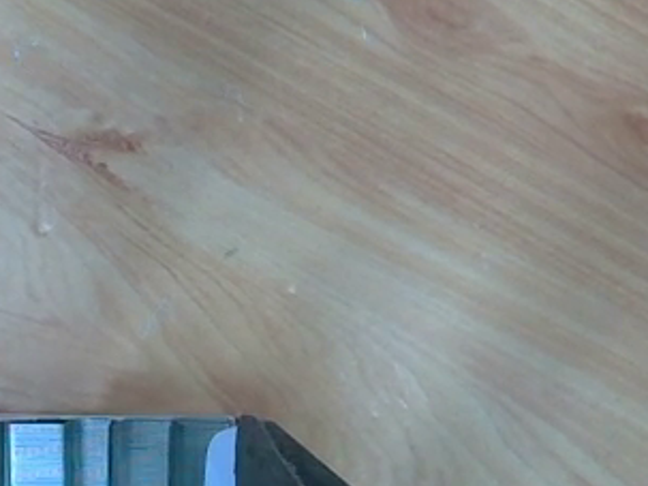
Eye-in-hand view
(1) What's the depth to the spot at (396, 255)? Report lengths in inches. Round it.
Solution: 8
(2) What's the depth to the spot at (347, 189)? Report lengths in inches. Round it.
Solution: 8
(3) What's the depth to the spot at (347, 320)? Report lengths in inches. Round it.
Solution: 8
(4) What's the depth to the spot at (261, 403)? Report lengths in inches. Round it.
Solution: 8
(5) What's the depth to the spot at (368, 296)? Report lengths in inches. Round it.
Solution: 8
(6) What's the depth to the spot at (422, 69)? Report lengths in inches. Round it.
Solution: 8
